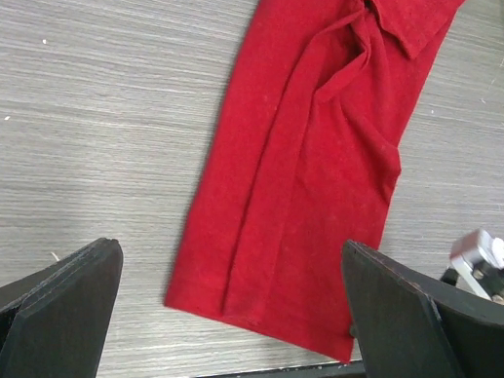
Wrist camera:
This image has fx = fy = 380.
Depth-wise, along the approach, the red fabric near 340,47 lies in front of the fingers by 31 cm.
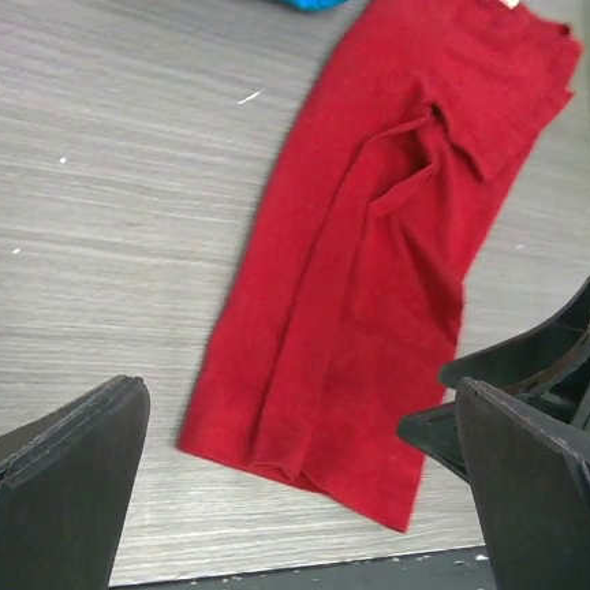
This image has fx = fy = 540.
Depth-wise, along the approach, the red fabric near 430,103 lies in front of the fingers by 40 cm.
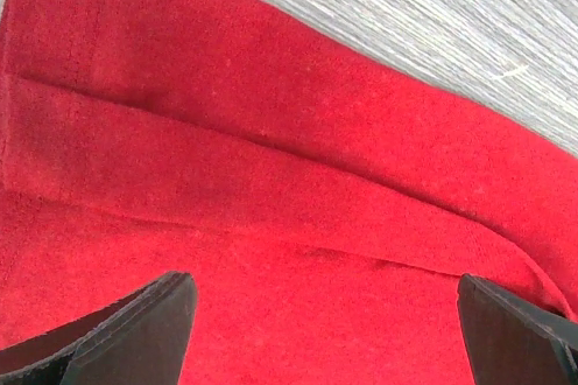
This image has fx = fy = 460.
Depth-wise, along the approach, the red fabric near 167,125 lies in front of the fingers by 6 cm.
